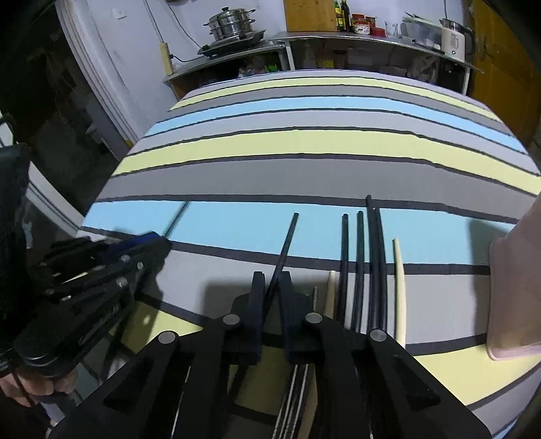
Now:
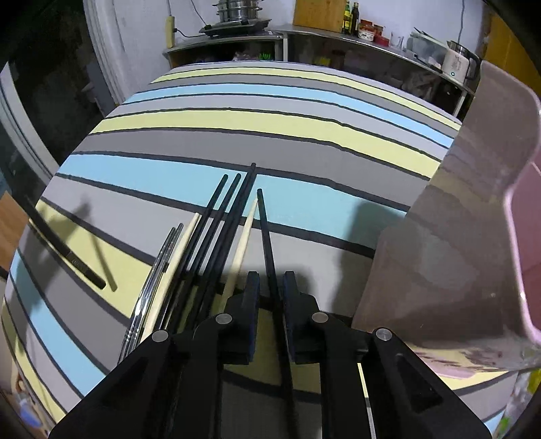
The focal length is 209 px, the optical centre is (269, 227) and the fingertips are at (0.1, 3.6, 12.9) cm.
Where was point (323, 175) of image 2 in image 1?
[434, 199]
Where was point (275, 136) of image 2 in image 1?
[369, 159]
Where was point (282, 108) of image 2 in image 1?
[354, 123]
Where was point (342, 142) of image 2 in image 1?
[431, 158]
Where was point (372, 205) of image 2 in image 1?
[476, 222]
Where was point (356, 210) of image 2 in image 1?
[469, 231]
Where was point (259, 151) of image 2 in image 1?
[361, 178]
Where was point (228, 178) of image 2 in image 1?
[350, 219]
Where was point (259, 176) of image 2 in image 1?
[381, 211]
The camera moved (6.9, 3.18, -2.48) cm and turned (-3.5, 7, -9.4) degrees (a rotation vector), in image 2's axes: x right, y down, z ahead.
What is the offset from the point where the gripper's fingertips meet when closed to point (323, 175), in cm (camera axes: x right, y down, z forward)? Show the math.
Same point in image 1: (434, 199)
Lens distortion: too large to triangulate
Estimated depth ≈ 15.8 cm
Right of the camera ≈ 4.3 cm
Down from the camera ≈ -4.1 cm
From the fingertips = (right, down, depth) - fingertips = (4.3, -4.1, 15.8) - (0.1, 3.6, 12.9) = (4.2, -7.7, 2.9) cm
Between the fingers? no
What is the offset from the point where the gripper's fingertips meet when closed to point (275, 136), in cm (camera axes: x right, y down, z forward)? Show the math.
Same point in image 1: (369, 159)
Lens distortion: too large to triangulate
Estimated depth ≈ 18.5 cm
Right of the camera ≈ 0.6 cm
Down from the camera ≈ -8.6 cm
From the fingertips = (right, down, depth) - fingertips = (0.6, -8.6, 18.5) - (0.1, 3.6, 12.9) = (0.5, -12.2, 5.6) cm
Between the fingers? no
